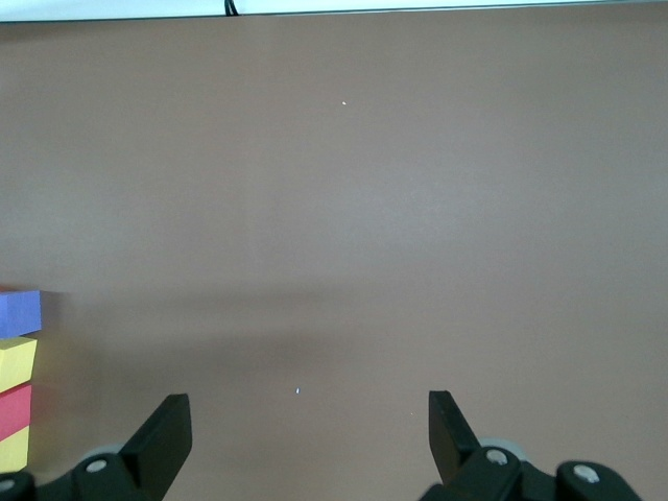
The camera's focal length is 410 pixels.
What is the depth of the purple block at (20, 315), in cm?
58.2
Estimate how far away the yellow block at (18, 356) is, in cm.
58.8
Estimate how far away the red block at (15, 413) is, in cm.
60.6
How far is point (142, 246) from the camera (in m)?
0.600
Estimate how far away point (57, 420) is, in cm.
60.9
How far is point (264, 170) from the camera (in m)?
0.594
